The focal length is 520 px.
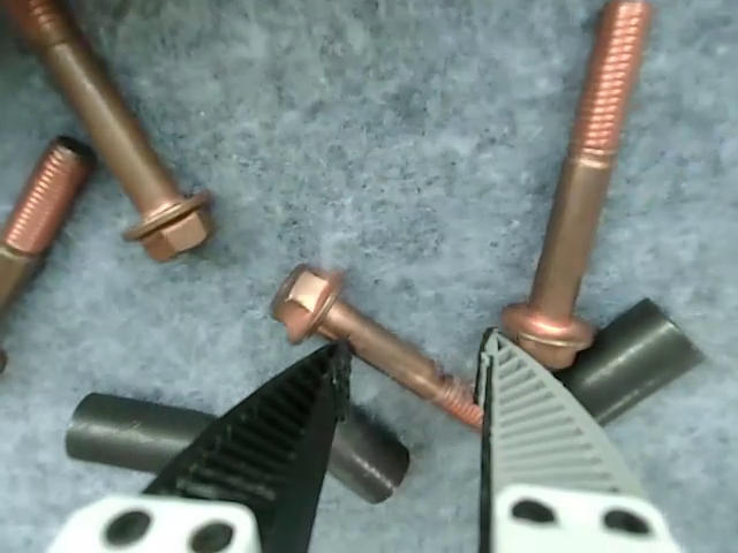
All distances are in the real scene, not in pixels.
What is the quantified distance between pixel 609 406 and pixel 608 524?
4.9cm

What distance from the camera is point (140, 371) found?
0.14 meters

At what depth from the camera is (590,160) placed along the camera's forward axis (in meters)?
0.10

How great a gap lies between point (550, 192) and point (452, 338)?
0.137 ft

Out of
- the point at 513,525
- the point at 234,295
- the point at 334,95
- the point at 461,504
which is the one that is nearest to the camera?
the point at 513,525

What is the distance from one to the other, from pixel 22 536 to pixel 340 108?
6.93 inches

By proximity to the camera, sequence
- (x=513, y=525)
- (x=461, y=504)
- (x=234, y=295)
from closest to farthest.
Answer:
(x=513, y=525)
(x=234, y=295)
(x=461, y=504)

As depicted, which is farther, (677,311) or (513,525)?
(677,311)

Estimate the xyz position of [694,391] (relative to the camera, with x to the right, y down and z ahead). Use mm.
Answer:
(83, 29, 132)

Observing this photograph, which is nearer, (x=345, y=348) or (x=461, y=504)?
(x=345, y=348)

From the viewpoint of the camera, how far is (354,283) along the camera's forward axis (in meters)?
0.12

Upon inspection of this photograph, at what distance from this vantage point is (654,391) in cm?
11.7

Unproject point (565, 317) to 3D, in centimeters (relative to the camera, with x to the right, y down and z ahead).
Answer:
(4.3, 0.9, 11.4)

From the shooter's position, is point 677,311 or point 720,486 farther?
point 720,486

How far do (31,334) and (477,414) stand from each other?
0.386 ft

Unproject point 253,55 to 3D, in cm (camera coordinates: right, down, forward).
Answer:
(-2.3, -4.4, 10.4)

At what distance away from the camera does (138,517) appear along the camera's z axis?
7.5 centimetres

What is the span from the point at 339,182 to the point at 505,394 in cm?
5.6

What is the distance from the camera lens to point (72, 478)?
15.9 centimetres

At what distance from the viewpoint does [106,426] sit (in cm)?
13.1

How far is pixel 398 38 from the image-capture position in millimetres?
101

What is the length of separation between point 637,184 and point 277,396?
8.7cm

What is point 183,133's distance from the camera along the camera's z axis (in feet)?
0.36
